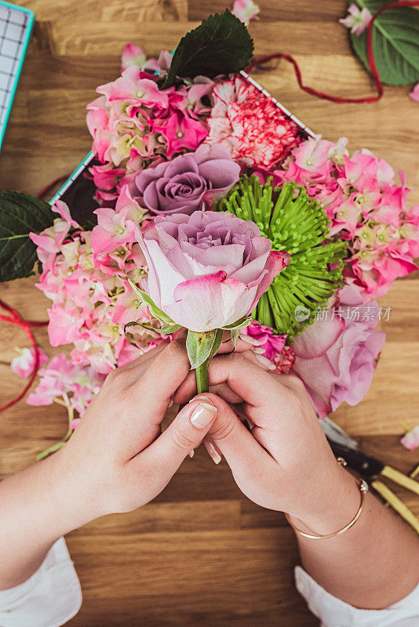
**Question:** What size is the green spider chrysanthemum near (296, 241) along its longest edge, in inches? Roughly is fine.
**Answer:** Probably 4 inches.

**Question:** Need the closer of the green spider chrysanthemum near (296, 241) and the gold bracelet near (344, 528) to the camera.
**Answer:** It's the green spider chrysanthemum.

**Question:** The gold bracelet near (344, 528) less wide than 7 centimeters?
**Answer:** yes

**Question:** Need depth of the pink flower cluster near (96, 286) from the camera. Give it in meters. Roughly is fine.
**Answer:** Somewhere near 0.46 meters.

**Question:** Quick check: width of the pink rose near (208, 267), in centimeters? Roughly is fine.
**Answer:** The pink rose near (208, 267): about 7 centimeters.

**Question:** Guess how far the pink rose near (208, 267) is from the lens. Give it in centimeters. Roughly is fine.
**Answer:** Close to 35 centimeters.

